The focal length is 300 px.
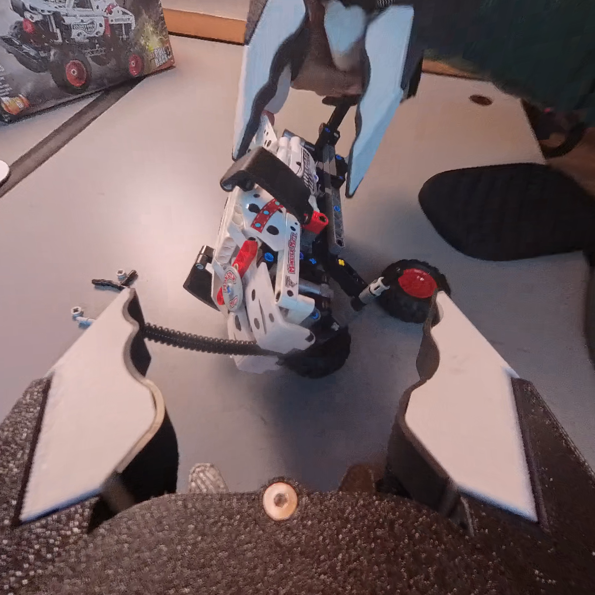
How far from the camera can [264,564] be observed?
42 millimetres

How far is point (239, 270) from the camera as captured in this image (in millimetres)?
151

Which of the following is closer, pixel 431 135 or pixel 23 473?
pixel 23 473

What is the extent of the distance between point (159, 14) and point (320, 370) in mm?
562

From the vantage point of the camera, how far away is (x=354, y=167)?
19.5 cm

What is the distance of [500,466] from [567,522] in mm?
12

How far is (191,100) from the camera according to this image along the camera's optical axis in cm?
44.1

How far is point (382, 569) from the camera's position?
0.139 ft

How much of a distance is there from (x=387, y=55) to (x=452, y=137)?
301 mm

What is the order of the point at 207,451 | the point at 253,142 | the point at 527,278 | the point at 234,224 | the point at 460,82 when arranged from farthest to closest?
the point at 460,82
the point at 527,278
the point at 253,142
the point at 207,451
the point at 234,224

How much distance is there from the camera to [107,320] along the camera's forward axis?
0.100 m

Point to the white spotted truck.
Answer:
(264, 266)

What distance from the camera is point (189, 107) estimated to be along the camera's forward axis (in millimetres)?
428

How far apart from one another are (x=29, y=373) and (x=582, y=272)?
47.2 centimetres

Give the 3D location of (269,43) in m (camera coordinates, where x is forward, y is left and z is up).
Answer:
(0.191, 0.018, 0.155)

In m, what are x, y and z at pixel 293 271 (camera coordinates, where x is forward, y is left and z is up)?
(0.137, 0.002, 0.011)

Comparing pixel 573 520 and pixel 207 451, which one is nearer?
pixel 573 520

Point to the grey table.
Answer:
(49,208)

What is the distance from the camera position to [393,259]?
286mm
